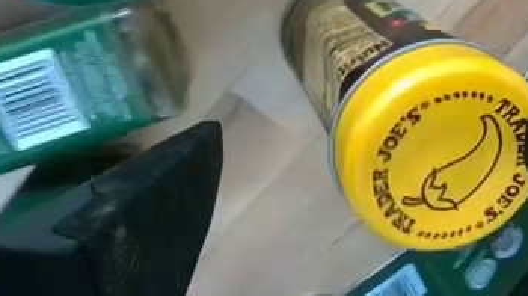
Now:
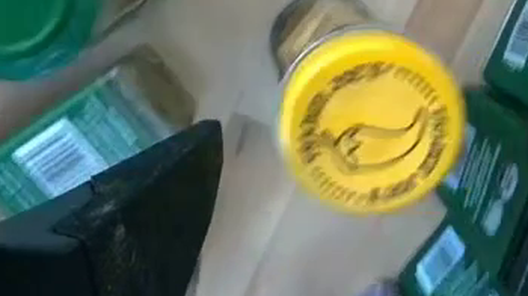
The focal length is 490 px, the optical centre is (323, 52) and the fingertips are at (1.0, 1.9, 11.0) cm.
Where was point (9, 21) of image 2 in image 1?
out of view
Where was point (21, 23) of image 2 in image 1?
out of view
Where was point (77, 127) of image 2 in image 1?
[62, 63]
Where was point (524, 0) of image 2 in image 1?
out of view
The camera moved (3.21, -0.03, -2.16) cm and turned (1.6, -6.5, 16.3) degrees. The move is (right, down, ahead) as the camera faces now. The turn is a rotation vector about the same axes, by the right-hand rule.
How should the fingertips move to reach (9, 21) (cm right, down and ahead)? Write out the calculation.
In image 1: out of view, so can't triangulate
Depth ≈ 10.5 cm
Right of the camera = (x - centre x) * depth / focal length = (9 - 323) * 10.5 / 490 = -6.7 cm
Down from the camera = (y - centre y) * depth / focal length = (21 - 52) * 10.5 / 490 = -0.7 cm
Offset = (right, down, depth) - fingertips = (-6.7, -0.7, 10.5) - (1.0, 1.9, 11.0) = (-7.7, -2.6, -0.5) cm
Between the fingers? no
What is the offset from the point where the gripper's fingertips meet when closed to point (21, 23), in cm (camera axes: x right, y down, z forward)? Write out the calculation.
In image 1: out of view, so can't triangulate
Depth ≈ 10.6 cm
Right of the camera = (x - centre x) * depth / focal length = (21 - 323) * 10.6 / 490 = -6.5 cm
Down from the camera = (y - centre y) * depth / focal length = (23 - 52) * 10.6 / 490 = -0.6 cm
Offset = (right, down, depth) - fingertips = (-6.5, -0.6, 10.6) - (1.0, 1.9, 11.0) = (-7.5, -2.5, -0.4) cm
Between the fingers? no
